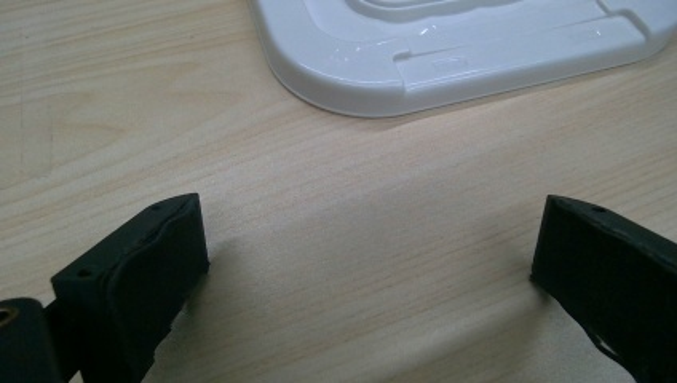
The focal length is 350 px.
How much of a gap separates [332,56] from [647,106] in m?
0.113

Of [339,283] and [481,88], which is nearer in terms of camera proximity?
[339,283]

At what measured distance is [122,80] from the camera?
131mm

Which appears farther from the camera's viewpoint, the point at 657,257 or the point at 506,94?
the point at 506,94

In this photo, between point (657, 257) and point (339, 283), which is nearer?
point (657, 257)

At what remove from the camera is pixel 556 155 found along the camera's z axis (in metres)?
0.114

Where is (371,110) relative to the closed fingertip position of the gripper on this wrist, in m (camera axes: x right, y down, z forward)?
(0.002, -0.035, 0.005)

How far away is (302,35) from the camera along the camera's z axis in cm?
12.2

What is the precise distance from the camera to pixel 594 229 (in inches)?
2.68

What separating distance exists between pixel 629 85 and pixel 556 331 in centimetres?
9.8

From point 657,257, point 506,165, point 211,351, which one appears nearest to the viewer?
point 657,257

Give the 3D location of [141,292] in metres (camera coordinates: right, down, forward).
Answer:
(-0.037, 0.019, 0.065)

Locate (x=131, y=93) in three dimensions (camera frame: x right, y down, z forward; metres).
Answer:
(-0.077, -0.037, 0.128)

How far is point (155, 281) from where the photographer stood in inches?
2.73

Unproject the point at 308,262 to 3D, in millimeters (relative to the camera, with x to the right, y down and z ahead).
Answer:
(-8, 20, 99)

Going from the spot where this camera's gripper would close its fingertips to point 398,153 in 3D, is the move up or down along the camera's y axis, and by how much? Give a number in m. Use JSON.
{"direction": "up", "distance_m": 0.020}

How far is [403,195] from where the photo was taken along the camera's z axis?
108 mm

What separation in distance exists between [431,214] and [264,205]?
0.051 m

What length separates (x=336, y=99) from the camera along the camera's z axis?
4.63 inches

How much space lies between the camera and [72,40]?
0.140 metres

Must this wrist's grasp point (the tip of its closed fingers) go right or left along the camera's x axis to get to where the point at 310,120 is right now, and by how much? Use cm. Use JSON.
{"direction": "left", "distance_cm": 1.9}

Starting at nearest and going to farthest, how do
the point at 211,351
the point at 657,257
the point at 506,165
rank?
the point at 657,257, the point at 211,351, the point at 506,165

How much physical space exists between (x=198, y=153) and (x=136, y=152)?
0.021 metres

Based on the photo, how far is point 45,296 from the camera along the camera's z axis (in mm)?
96

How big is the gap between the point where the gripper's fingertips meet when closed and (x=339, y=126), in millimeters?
32

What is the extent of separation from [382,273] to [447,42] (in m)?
0.085
